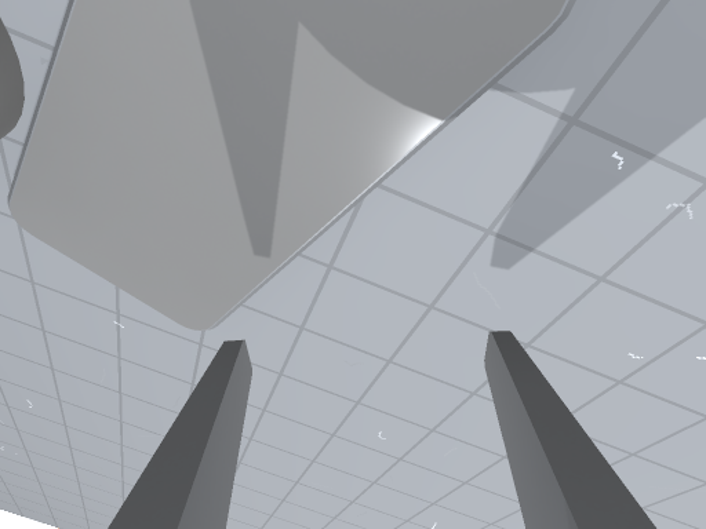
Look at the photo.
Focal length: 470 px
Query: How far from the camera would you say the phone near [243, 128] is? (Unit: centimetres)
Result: 10.5
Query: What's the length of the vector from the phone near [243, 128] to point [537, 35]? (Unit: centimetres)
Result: 6.2
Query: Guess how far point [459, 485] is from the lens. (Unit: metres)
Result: 0.223
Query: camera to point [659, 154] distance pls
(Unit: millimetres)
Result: 100
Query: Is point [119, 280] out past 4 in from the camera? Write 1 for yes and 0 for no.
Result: 1
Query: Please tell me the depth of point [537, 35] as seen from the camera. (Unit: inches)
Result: 3.2
